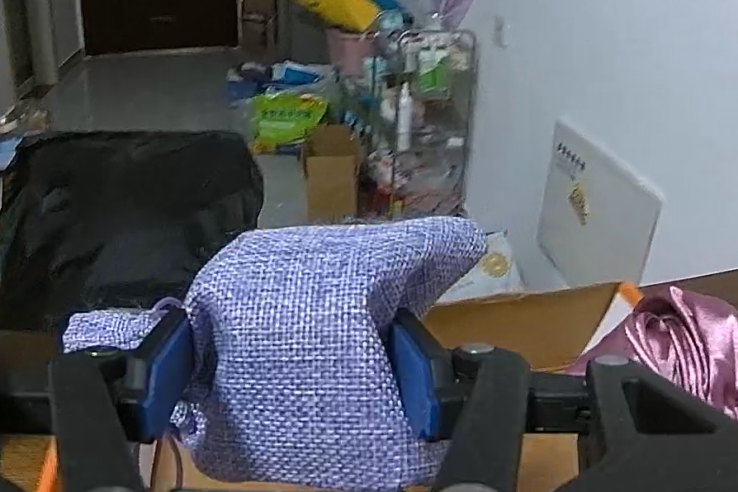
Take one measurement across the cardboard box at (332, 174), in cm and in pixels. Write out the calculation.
Real span ≈ 17.5 cm
Endpoints: (304, 174), (357, 174)
Apparent span = 357 − 304 = 53 px
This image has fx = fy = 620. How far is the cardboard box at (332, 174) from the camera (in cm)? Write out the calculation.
Distance from the camera = focal length × real span / apparent span = 620 × 17.5 / 53 = 204.7 cm
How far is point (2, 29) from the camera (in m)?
3.000
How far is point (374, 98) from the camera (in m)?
2.174
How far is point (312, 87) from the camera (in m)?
2.658
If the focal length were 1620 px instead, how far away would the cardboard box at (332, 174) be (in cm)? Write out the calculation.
Distance from the camera = focal length × real span / apparent span = 1620 × 17.5 / 53 = 534.9 cm
